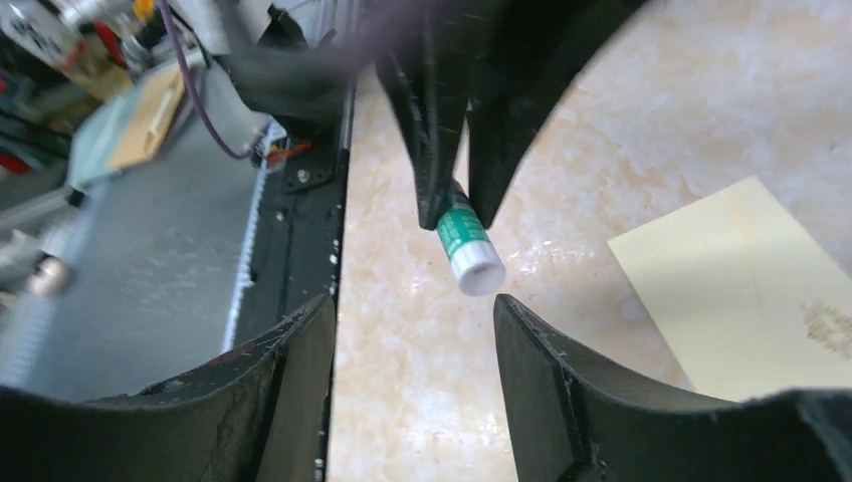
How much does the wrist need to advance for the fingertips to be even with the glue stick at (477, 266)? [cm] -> About 1.9 centimetres, forward only.
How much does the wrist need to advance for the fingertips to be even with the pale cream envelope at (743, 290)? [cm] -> About 7.6 centimetres, forward only.
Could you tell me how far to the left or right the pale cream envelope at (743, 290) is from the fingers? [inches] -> Looks like 8.3 inches right.
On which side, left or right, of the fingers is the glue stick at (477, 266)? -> Hmm, right.
